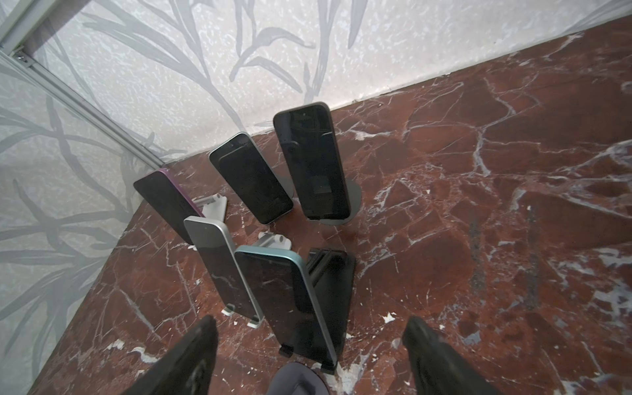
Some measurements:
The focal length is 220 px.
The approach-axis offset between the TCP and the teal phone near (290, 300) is 3 inches.
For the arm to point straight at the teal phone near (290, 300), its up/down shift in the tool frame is 3 inches down.
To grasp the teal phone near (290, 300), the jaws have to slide left.
